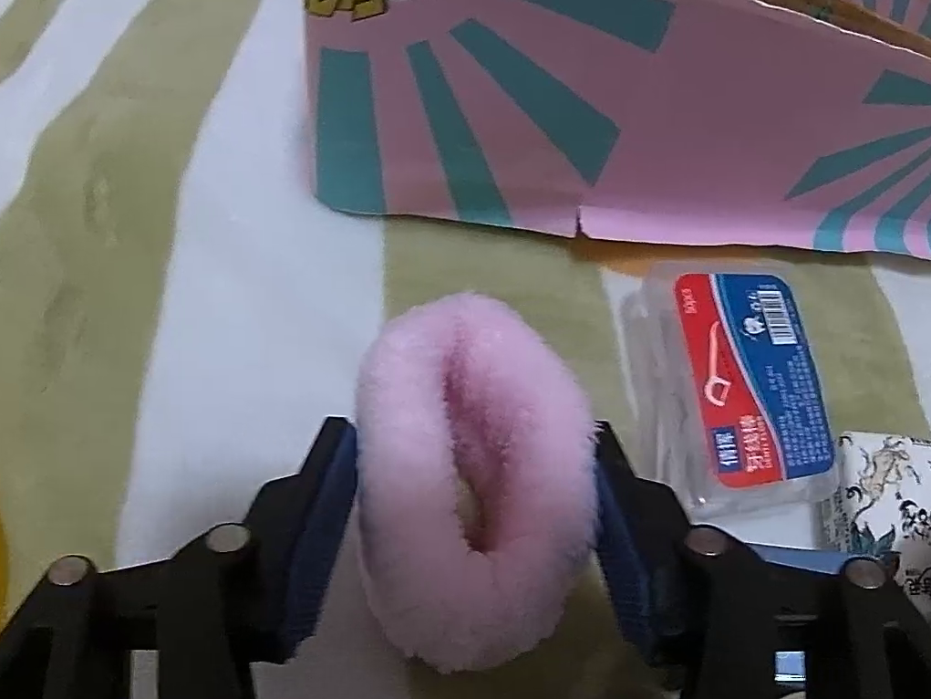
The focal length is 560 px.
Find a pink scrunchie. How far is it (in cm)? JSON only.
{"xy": [460, 390], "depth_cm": 11.8}
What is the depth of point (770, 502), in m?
0.13
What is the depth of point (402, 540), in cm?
9.3
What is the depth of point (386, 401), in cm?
10.8
